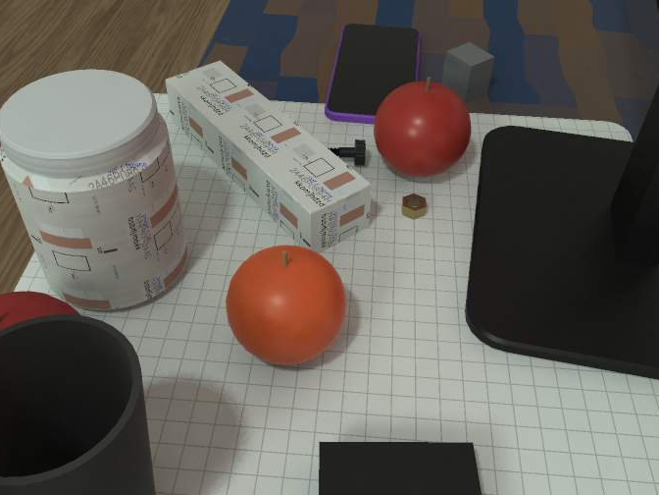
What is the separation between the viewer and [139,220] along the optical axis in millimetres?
381

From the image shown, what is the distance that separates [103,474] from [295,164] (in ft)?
0.857

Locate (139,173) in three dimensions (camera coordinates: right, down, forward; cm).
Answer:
(-9.8, -3.8, 36.4)

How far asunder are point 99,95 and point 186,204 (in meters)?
0.128

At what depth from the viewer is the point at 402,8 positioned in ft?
2.333

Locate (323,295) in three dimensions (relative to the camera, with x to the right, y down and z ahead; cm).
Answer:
(-0.3, 2.5, 36.4)

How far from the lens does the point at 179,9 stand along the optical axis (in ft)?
8.889

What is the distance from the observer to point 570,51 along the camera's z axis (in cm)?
65.6

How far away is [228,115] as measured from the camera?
50.2 cm

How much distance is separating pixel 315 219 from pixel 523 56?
12.79 inches

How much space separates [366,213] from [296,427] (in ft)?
0.521

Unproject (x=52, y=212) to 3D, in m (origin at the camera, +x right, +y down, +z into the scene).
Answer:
(-0.143, -0.018, 0.362)

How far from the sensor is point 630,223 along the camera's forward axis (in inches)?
16.88

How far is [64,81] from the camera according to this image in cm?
38.6

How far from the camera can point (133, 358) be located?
0.865ft

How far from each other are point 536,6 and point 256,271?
1.660ft

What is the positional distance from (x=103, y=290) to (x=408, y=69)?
1.110 ft

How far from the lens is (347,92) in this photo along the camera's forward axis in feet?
1.908

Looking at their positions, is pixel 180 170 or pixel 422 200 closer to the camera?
pixel 422 200
